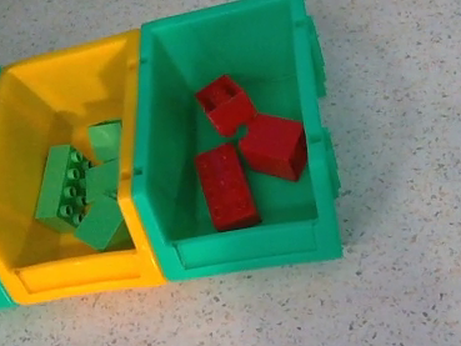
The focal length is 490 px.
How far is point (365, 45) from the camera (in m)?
0.40
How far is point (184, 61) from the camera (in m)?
0.37
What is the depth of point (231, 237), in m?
0.31
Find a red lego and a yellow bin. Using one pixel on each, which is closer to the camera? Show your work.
Red lego: at (225, 187), depth ~ 35.0 cm
Yellow bin: at (54, 94), depth ~ 39.5 cm
Depths: 35.0 < 39.5
Closer: red lego
